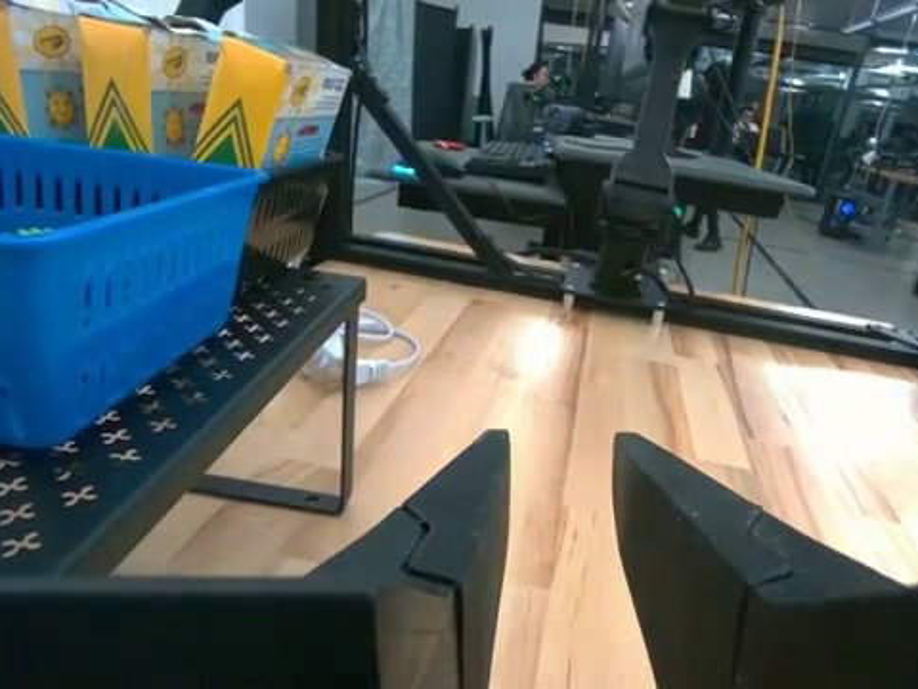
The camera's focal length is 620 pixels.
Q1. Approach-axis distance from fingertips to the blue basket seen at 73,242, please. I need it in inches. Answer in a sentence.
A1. Looking down the gripper's axis, the fingertips are behind the blue basket seen at 73,242 by 1.3 inches.

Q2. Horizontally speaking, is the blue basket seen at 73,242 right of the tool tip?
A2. no

